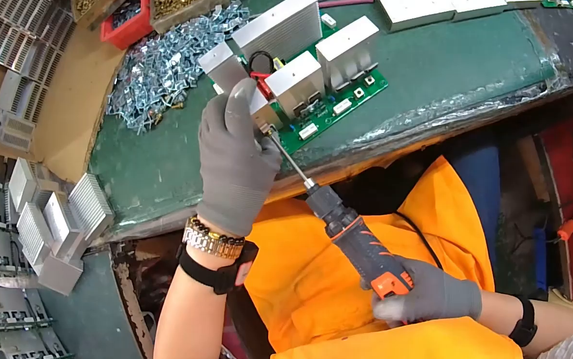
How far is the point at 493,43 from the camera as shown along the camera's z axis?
0.331 m

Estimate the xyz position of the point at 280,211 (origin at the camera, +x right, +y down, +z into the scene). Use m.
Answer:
(-0.010, 0.055, 0.506)

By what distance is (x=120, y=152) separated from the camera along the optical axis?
420mm

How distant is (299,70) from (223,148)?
111 millimetres

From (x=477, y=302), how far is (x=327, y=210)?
0.197 meters

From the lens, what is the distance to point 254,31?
30.5 centimetres

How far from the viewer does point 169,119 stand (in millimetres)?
411

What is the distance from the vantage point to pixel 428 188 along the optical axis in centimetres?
48.6

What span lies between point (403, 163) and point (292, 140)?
2.076ft

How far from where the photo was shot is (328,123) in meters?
0.365

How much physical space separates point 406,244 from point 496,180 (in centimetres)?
21.5

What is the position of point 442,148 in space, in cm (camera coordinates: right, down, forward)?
(58.0, -11.0, 99.7)

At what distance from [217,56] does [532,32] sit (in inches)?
19.29

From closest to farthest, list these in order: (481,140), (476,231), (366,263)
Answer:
(366,263) < (476,231) < (481,140)

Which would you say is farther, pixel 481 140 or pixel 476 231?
pixel 481 140

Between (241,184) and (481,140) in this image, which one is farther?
(481,140)

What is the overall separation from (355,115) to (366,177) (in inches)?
22.61

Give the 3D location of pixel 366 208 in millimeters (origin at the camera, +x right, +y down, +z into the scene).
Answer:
(257, 95, 929)

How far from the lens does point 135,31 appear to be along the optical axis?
1.338ft

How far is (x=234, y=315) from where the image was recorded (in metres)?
0.777

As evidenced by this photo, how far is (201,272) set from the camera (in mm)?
305

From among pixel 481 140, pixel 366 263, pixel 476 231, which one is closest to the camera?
pixel 366 263
